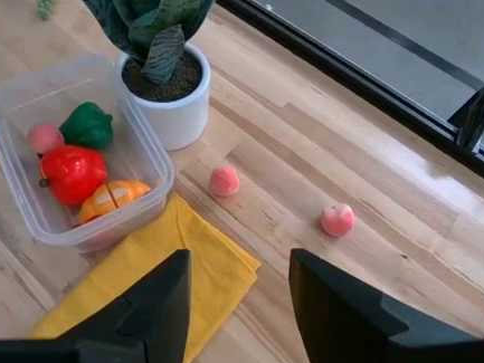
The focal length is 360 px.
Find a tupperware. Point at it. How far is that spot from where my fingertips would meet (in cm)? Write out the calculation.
Where the fingertips would meet: pixel (246, 263), depth ≈ 10.9 cm
Tupperware: pixel (3, 103), depth ≈ 33.3 cm
Ahead = object depth - fingertip depth = 33.3 - 10.9 = 22.4 cm
Right of the fingertips ≈ -20.2 cm
Down from the fingertips ≈ -11.0 cm
Total distance = √(ahead² + right² + down²) = √(22.4² + (-20.2)² + (-11.0)²) = 32.1 cm
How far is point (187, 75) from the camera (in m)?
0.36
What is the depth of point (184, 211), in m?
0.35
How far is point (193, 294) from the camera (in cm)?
33.2
